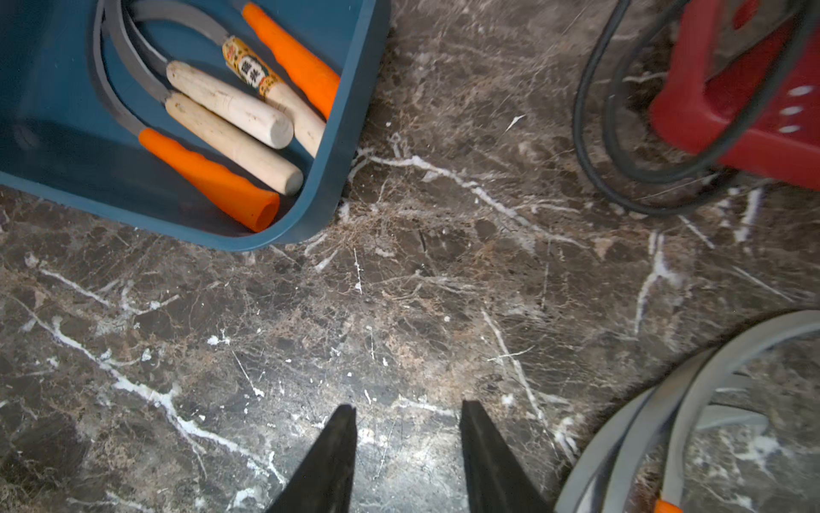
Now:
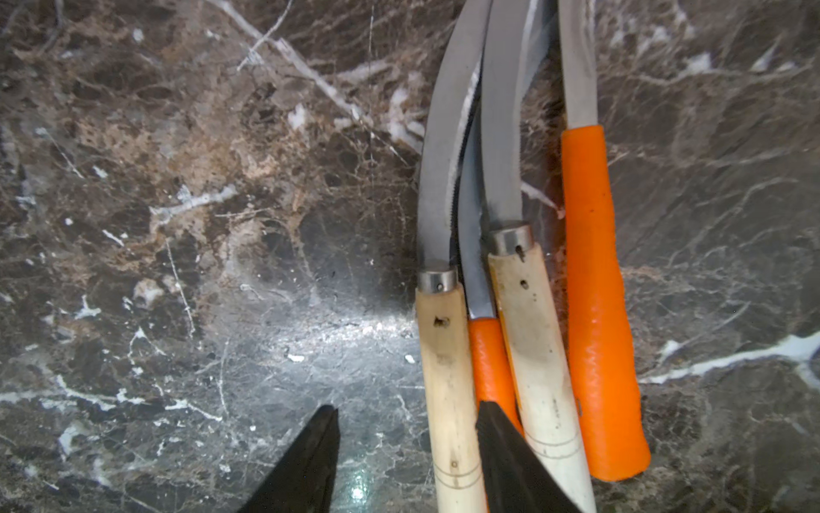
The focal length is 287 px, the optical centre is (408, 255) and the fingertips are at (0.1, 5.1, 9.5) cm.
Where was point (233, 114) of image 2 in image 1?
[474, 378]
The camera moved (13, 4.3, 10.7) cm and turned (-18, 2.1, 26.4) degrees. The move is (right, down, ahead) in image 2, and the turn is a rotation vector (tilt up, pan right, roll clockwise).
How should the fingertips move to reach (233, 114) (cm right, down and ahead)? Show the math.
Match in image 1: (474, 378)
Lens distortion: small
With the camera's turn undone = (474, 378) rotated by (18, -2.1, -26.4) degrees = (484, 248)
Parallax in x = 484 - 233 = 251 px
Pixels from centre = 484 - 408 = 76 px
Depth = (focal length * move right - pixels from centre * move ahead) / parallax = (287 * 13 - 76 * 10.7) / 251 = (3731 - 813.2) / 251 = 2917.8 / 251 = 11.6 cm
Right of the camera ≈ -7.1 cm
Down from the camera ≈ -5.3 cm
Offset = (right, down, depth) - fingertips = (-7.1, -5.3, 11.6) - (0.1, 5.1, 9.5) = (-7.2, -10.4, 2.1) cm
Would the fingertips close on that exact spot? no
